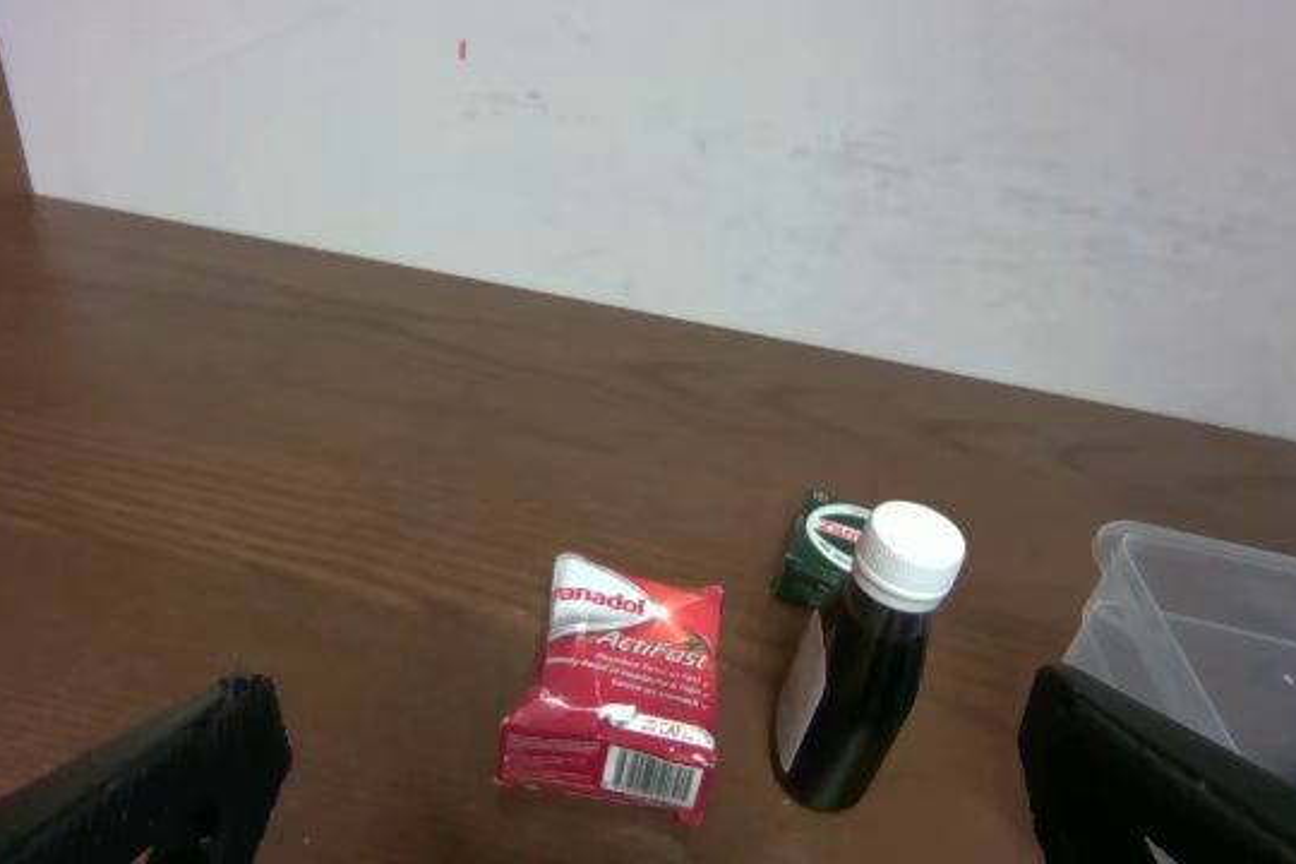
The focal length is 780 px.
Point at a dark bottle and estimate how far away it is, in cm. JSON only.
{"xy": [855, 670], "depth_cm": 24.0}
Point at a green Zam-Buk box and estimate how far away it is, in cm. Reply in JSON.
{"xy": [829, 526], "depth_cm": 37.2}
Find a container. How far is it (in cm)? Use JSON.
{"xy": [1239, 634], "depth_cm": 28.6}
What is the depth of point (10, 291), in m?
0.50
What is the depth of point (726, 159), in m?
0.55
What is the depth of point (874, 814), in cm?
27.7
